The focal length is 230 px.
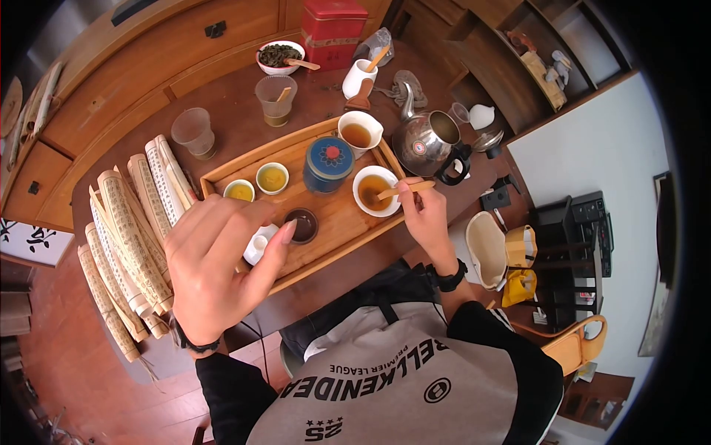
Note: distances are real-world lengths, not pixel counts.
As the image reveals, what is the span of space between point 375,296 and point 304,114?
0.440 m

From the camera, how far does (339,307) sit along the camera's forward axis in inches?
21.04

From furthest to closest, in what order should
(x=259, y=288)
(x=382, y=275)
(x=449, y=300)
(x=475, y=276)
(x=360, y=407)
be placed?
(x=475, y=276), (x=382, y=275), (x=449, y=300), (x=360, y=407), (x=259, y=288)

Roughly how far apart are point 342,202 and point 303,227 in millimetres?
97

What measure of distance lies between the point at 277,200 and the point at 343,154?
0.155m

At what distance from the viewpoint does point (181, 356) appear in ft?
1.147

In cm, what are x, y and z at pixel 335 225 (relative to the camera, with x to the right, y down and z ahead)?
(1.3, -1.0, 43.4)

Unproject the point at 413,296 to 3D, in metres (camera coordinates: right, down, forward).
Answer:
(0.207, 0.160, 0.515)

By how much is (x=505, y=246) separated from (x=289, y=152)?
1.152 meters

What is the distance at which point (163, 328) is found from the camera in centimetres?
33.3

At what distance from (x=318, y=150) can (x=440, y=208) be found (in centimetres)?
20.5

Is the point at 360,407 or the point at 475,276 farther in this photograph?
the point at 475,276

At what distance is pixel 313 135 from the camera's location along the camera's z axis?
0.423 metres

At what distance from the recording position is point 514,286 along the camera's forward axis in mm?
1069

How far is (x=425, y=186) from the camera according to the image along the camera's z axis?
1.017 feet

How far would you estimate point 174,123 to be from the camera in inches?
12.19

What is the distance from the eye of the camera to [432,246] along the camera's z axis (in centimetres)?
33.2

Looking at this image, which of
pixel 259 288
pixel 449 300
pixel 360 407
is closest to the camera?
pixel 259 288

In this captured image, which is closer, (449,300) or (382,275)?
(449,300)

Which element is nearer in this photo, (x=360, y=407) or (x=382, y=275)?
(x=360, y=407)

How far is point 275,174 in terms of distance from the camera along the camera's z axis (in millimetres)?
410

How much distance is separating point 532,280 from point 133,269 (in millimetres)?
1987

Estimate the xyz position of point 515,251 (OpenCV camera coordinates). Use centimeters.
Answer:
(103.3, 11.4, 94.5)
